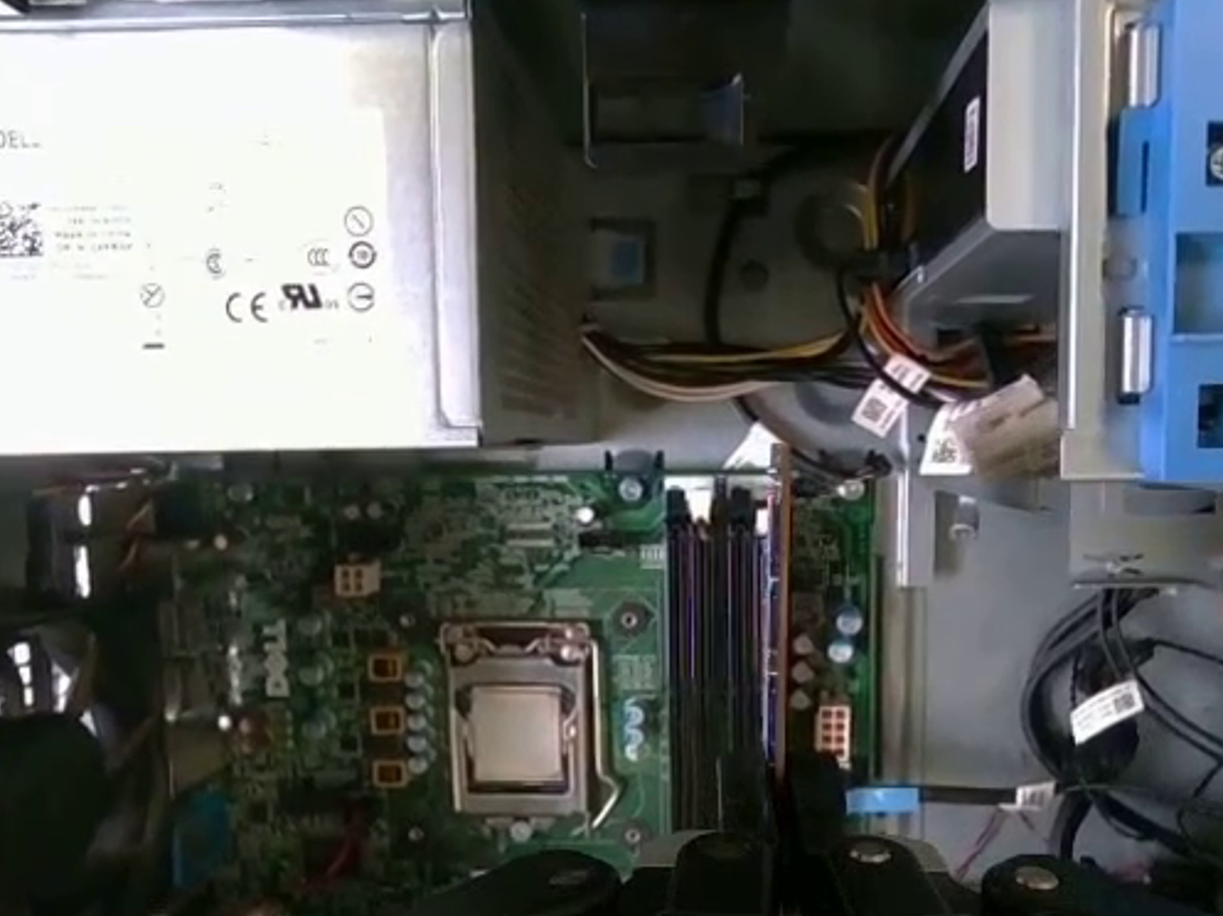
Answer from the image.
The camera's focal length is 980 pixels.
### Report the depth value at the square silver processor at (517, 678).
32.5 cm.

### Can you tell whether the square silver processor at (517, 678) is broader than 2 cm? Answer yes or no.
Yes.

